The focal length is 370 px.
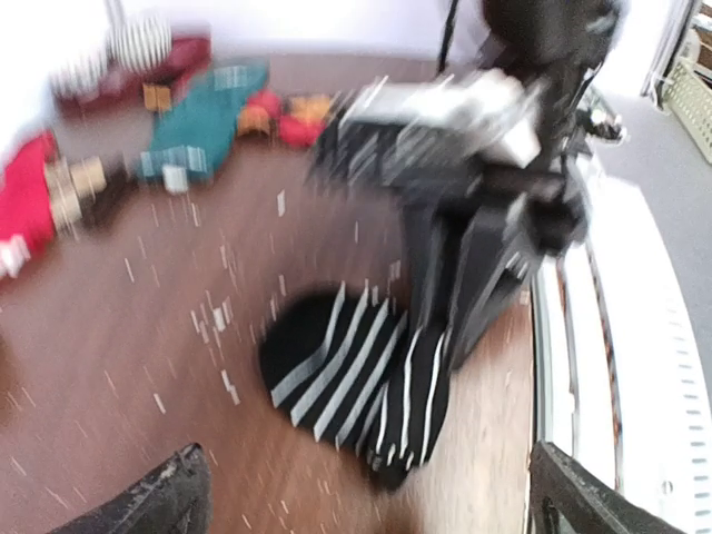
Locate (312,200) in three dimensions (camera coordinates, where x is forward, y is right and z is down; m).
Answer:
(0.275, -0.041, -0.058)

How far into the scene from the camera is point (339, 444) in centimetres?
16.9

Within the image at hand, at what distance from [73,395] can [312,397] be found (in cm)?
15.3

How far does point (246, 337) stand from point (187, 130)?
219 mm

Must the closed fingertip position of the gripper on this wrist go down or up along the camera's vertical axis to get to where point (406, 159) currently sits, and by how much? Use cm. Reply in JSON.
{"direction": "up", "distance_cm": 8.4}

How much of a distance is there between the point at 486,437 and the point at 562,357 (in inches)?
2.76

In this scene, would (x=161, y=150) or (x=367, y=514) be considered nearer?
(x=367, y=514)

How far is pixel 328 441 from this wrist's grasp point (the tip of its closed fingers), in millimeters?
84

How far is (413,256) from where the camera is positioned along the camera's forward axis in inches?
6.88

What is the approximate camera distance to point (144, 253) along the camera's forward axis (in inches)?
9.58

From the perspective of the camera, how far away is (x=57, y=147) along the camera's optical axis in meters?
0.36

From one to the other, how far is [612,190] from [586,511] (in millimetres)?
324

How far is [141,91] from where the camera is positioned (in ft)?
1.42

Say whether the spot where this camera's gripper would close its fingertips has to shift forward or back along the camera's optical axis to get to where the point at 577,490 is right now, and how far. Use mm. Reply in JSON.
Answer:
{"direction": "back", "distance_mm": 28}

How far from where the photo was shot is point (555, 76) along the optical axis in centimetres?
15.2

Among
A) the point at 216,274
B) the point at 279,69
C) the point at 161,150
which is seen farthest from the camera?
the point at 279,69

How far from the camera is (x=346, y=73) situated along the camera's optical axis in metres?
0.43

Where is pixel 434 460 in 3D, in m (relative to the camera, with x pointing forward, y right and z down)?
(0.165, 0.033, 0.088)

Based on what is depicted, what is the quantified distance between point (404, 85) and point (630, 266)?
1.015ft

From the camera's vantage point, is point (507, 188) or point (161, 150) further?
point (161, 150)

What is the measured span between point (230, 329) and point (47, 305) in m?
0.16

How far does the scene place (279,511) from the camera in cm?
14.9

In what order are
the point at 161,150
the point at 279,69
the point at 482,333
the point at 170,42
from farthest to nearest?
the point at 170,42, the point at 279,69, the point at 161,150, the point at 482,333

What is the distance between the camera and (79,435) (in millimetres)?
160

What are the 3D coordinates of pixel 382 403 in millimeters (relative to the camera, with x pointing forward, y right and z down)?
(161, 7, 56)

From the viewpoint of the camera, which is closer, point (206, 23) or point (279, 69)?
point (279, 69)

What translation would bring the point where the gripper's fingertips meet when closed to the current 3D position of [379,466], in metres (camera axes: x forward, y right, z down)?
(0.061, 0.005, 0.033)
